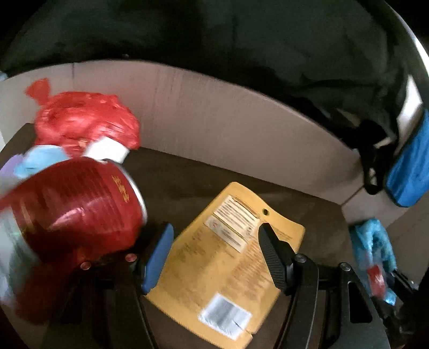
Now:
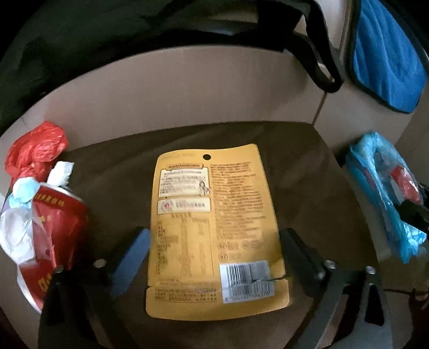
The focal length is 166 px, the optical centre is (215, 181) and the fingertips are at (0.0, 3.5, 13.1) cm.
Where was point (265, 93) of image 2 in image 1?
[324, 177]
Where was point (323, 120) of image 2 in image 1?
[348, 205]
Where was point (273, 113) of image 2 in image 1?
[319, 192]
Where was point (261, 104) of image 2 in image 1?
[316, 184]
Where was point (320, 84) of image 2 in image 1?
[366, 185]
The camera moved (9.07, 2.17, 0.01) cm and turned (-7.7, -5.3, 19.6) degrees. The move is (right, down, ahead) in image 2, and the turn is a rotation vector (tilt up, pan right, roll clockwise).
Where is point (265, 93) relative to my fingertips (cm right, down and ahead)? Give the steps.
In image 1: (324, 177)
Lens distortion: too large to triangulate
Depth by eye ≈ 16.6 cm
Right of the camera ≈ 5.8 cm
Down from the camera ≈ -10.3 cm
Offset = (right, down, depth) - fingertips = (5.8, -10.3, 16.6) - (0.0, 3.5, 13.1) = (5.8, -13.8, 3.5) cm
Would closing now pinch that exact spot? no
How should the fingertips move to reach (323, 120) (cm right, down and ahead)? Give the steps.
In image 1: (348, 205)
Lens distortion: too large to triangulate
Depth by eye ≈ 20.0 cm
Right of the camera ≈ 16.6 cm
Down from the camera ≈ -9.3 cm
Offset = (right, down, depth) - fingertips = (16.6, -9.3, 20.0) - (0.0, 3.5, 13.1) = (16.6, -12.8, 6.9) cm
Would closing now pinch that exact spot? no
